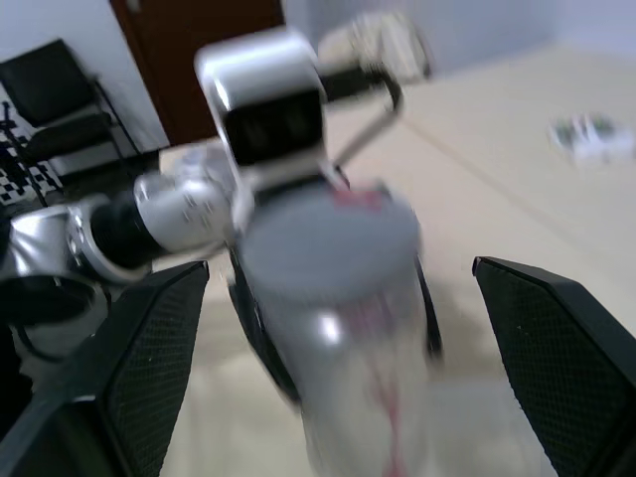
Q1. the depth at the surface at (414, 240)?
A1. 0.104 meters

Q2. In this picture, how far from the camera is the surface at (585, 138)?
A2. 0.441 meters

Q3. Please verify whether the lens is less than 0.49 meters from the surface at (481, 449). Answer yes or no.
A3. Yes

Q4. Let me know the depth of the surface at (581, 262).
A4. 0.333 meters

